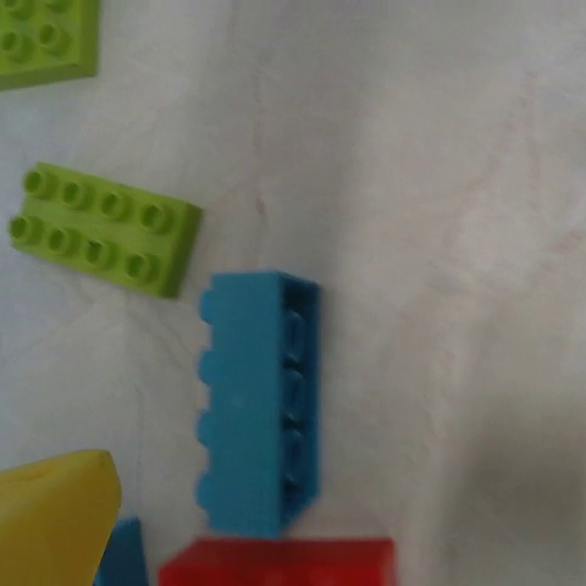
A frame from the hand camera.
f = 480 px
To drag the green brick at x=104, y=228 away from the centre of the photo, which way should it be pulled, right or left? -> Left.
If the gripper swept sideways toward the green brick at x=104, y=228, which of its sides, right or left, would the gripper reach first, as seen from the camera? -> Right.
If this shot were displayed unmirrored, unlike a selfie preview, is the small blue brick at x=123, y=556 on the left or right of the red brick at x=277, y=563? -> Left.
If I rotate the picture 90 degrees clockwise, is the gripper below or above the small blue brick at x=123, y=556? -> Below.
